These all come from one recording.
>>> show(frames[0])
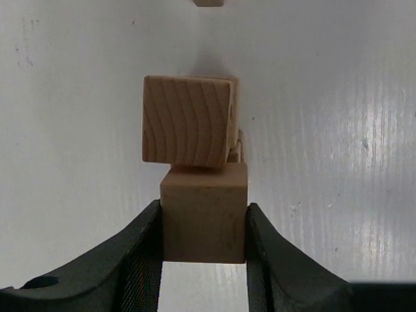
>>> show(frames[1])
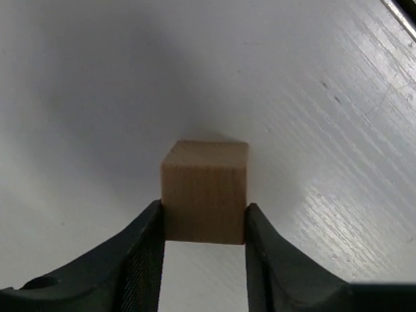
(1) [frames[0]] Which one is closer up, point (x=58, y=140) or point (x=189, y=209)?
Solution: Point (x=189, y=209)
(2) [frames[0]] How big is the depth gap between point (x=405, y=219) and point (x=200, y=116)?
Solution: 8.7 cm
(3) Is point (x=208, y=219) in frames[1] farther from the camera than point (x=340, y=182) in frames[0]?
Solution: No
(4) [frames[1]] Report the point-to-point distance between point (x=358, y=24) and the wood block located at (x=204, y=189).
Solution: 8.0 cm
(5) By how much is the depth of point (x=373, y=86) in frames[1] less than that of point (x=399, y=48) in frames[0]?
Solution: 6.2 cm
